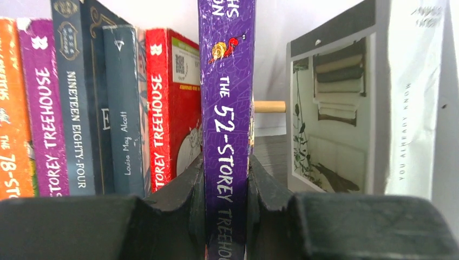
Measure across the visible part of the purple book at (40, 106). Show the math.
Actual size ≈ 1.8 cm
Edge pixels: (28, 108), (60, 104)
Size in the image = √((60 − 28)² + (108 − 104)²) = 32 px
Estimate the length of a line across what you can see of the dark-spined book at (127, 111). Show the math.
Actual size ≈ 2.2 cm
Edge pixels: (110, 112), (147, 110)
Size in the image = √((147 − 110)² + (112 − 110)²) = 37 px
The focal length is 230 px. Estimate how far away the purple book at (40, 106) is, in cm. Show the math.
Depth = focal length × actual size ÷ size in the image = 230 × 1.8 ÷ 32 = 12.9 cm
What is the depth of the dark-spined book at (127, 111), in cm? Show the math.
Depth = focal length × actual size ÷ size in the image = 230 × 2.2 ÷ 37 = 13.7 cm
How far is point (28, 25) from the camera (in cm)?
12.7
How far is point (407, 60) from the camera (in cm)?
14.1
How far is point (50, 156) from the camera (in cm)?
13.7
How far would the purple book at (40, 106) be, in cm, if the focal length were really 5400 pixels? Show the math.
Depth = focal length × actual size ÷ size in the image = 5400 × 1.8 ÷ 32 = 303.8 cm
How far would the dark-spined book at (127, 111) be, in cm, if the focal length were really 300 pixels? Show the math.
Depth = focal length × actual size ÷ size in the image = 300 × 2.2 ÷ 37 = 17.8 cm
